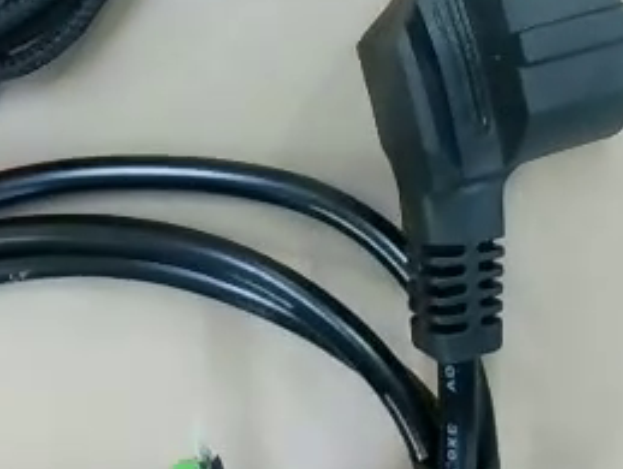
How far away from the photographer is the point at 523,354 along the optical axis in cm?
17.1

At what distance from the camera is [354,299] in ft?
0.554

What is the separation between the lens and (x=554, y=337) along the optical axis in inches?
6.67

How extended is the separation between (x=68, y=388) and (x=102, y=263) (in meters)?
0.036

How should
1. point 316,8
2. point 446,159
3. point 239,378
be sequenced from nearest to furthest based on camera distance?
1. point 446,159
2. point 316,8
3. point 239,378

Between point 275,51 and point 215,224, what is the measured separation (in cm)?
3.5

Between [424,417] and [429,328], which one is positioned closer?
[429,328]

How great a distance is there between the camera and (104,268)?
0.160 meters

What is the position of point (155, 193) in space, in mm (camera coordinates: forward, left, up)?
(164, 30, 8)

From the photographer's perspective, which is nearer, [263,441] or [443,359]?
[443,359]

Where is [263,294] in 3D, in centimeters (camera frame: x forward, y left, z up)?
(16.0, 0.9, -1.1)

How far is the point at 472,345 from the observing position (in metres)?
0.135

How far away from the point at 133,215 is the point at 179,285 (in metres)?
0.017

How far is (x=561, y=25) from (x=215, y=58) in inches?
2.57

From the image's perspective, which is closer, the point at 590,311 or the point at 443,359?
the point at 443,359

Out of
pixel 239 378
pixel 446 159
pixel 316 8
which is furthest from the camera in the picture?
pixel 239 378

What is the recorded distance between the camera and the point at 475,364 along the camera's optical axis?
5.54 inches

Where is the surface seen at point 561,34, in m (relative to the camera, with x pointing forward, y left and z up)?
(0.118, -0.036, 0.028)

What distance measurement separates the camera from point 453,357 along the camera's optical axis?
0.136 m

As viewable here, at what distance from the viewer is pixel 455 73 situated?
123 millimetres

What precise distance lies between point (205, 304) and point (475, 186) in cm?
6.6

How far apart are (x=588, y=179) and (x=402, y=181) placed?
46mm

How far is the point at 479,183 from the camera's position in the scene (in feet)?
0.418
